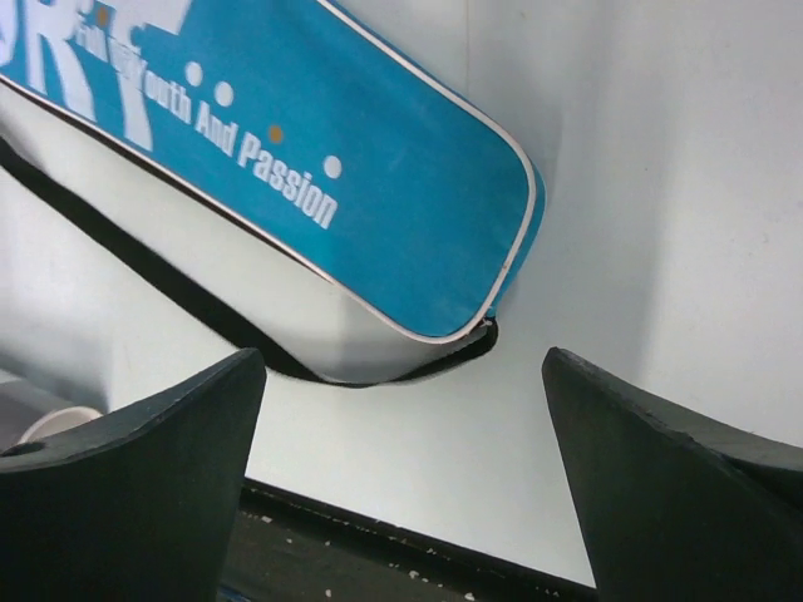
Compute the lateral displacement of the blue cover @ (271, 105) from the center of the fingertips. Give it in centimeters. A rough figure will do. Format: JSON Positive means right.
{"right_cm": -7}
Depth to the blue cover, please. Give it in centimeters. A rough figure will do. Format: JSON
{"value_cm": 24}
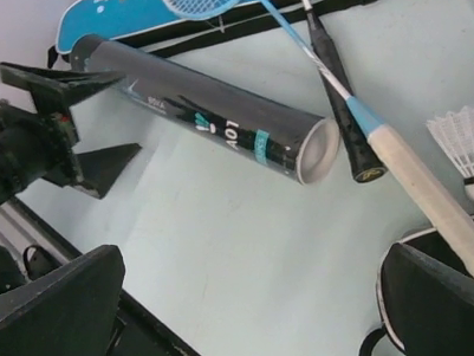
Compute the lateral displacement of the white feather shuttlecock from the center of the fingertips. Give it in centimeters. A rough figure will do. Format: JSON Count right as positive.
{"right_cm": 18}
Depth to the white feather shuttlecock, please. Give it in centimeters. A rough figure will do. Format: JSON
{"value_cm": 40}
